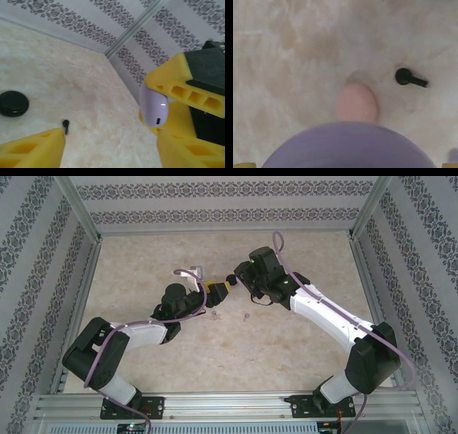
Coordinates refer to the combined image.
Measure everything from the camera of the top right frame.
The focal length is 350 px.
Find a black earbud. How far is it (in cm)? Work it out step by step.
Location: (411, 77)
Edge pixels: (395, 75), (421, 78)
Apparent span = sqrt((421 - 395)^2 + (78 - 75)^2) = 26 px
Real span: about 2.3 cm
Distance from the camera = focal length * real span / apparent span = 350 * 2.3 / 26 = 31.0 cm
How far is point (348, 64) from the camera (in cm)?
37.3
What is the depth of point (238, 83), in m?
0.56
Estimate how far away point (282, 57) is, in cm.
46.0
